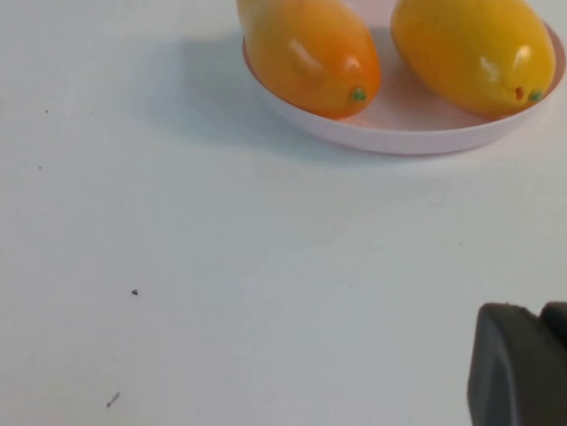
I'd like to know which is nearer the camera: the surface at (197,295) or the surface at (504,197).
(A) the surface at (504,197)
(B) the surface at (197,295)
(B)
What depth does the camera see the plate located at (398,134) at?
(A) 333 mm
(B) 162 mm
(A)
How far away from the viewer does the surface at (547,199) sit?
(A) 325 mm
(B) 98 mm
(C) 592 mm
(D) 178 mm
(A)
